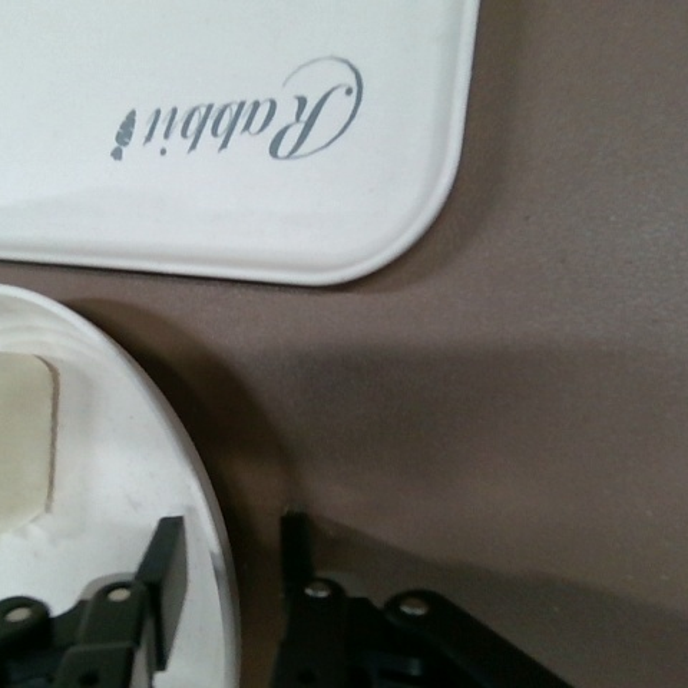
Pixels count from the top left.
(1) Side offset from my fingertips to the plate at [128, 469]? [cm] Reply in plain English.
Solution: Seen from the wrist camera, the plate at [128, 469] is offset from the fingertips by 3.5 centimetres left.
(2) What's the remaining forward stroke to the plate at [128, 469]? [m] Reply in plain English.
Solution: In the pointing direction, the distance still to close between the jaws and the plate at [128, 469] is 0.021 metres.
